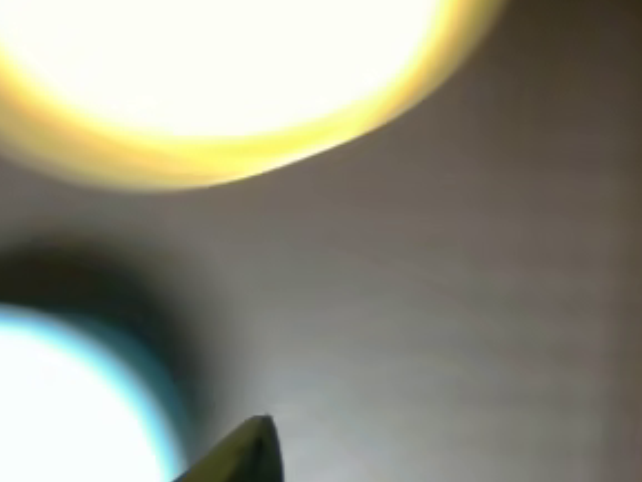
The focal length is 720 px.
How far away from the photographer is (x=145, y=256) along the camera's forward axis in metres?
0.265

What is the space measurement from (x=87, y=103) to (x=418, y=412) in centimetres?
15.7

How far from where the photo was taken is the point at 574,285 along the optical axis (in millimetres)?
250

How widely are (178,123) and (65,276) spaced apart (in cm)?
6.6

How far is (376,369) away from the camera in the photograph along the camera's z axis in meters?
0.260

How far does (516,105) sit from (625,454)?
134 millimetres

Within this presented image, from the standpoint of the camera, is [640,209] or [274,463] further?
[640,209]

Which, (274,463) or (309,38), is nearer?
(274,463)

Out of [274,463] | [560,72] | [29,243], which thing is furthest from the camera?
[29,243]

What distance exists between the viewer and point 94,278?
26.7cm

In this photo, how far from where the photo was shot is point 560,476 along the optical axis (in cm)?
25.6

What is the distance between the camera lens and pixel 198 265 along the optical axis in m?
0.263

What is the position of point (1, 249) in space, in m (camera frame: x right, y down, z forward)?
(-0.107, 0.003, 0.269)

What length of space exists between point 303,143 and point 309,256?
4.0 cm

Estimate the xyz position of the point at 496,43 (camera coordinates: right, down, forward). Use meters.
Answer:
(0.062, -0.070, 0.247)

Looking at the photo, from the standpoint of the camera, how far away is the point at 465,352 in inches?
10.08

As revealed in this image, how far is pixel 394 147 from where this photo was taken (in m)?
0.253

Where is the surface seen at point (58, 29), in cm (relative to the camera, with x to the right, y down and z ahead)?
(-8.6, -7.1, 25.9)

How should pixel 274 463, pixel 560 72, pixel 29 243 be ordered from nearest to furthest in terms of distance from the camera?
pixel 274 463, pixel 560 72, pixel 29 243

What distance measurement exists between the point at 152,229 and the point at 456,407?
0.124m

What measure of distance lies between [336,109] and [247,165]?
36mm

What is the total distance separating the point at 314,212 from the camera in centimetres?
25.8
